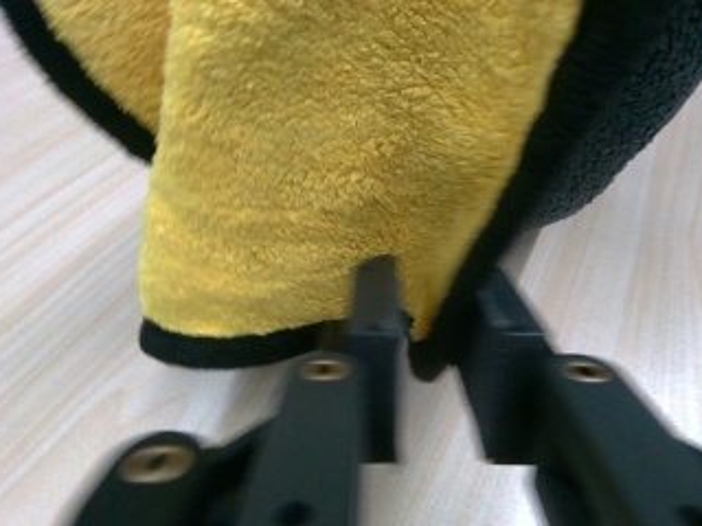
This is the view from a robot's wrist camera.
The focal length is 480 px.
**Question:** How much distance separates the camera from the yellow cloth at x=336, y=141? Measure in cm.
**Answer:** 10.0 cm

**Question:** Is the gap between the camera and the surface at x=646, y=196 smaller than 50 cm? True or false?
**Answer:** true

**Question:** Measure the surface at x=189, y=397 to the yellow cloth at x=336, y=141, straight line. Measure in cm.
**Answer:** 11.4 cm

